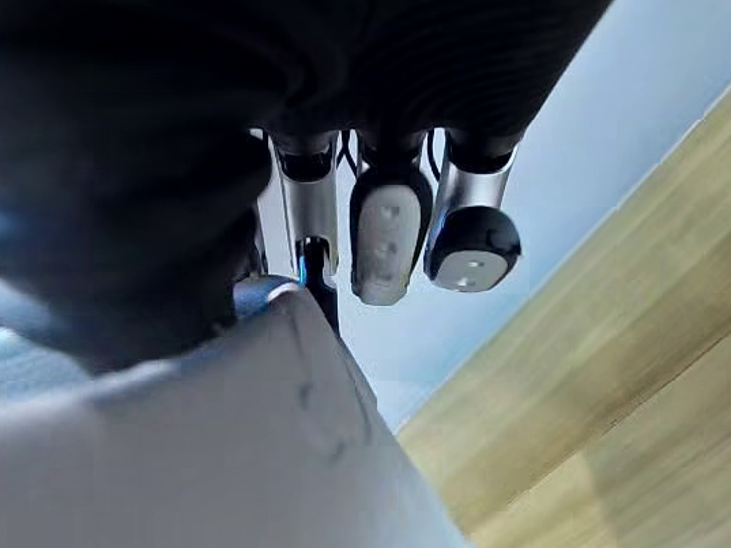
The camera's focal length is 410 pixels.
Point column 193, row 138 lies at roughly 1.8 inches from the camera.
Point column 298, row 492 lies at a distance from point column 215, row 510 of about 0.5 inches.
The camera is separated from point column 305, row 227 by 4.4 inches.
